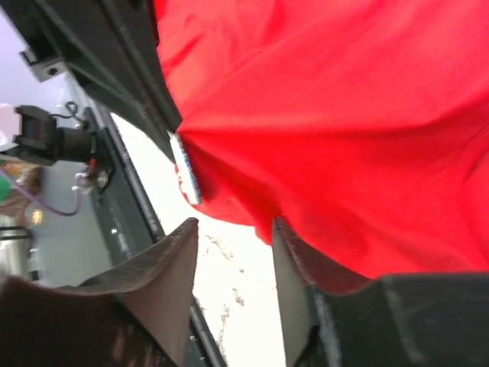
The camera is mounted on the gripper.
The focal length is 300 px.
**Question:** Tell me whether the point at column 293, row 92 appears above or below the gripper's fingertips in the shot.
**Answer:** The point at column 293, row 92 appears above the gripper's fingertips in the shot.

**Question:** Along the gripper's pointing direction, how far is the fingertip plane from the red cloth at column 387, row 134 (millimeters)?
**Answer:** The red cloth at column 387, row 134: 66 millimeters.

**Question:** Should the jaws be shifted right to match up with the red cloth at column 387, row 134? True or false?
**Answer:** true

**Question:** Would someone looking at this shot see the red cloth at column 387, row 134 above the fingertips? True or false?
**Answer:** True.

